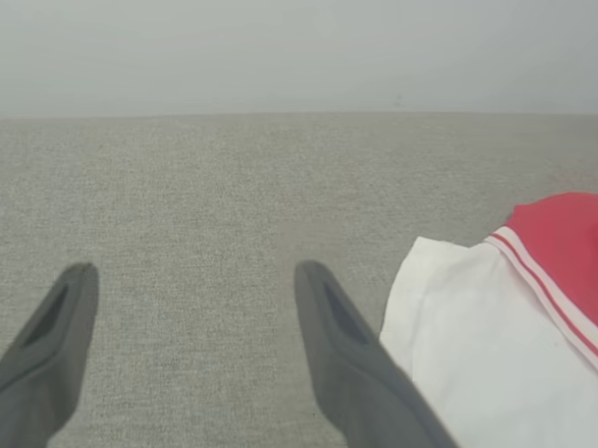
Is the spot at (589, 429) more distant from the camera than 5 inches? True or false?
true
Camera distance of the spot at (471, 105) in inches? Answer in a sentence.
The camera sees the spot at (471, 105) at a depth of 27.0 inches.
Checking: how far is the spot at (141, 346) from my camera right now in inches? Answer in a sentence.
As far as I can tell, the spot at (141, 346) is 8.8 inches from the camera.
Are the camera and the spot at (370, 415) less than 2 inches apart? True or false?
false
